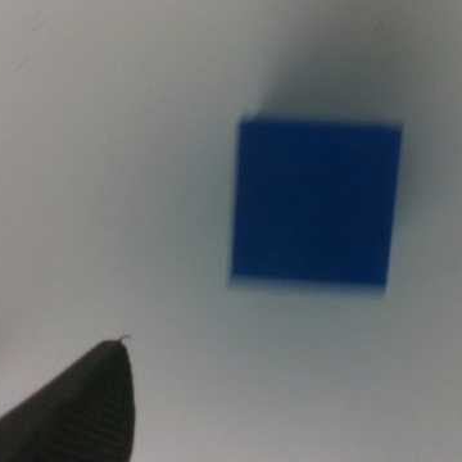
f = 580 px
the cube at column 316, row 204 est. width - 0.048 m
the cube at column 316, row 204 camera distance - 0.171 m
